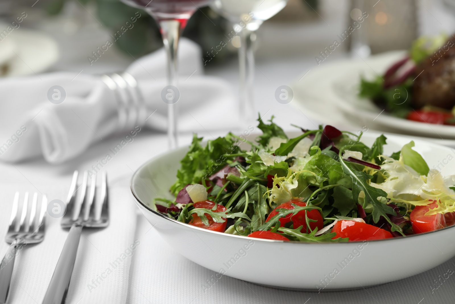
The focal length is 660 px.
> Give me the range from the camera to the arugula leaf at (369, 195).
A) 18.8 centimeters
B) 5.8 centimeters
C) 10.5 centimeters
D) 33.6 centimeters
D
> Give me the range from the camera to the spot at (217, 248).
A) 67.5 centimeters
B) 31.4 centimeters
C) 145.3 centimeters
B
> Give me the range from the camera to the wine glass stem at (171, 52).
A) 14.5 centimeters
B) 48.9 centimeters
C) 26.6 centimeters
B
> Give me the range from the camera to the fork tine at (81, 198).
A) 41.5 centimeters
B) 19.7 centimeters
A
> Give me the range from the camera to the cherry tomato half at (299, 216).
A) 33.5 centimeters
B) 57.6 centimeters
A
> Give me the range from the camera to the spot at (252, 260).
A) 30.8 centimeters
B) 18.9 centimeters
A
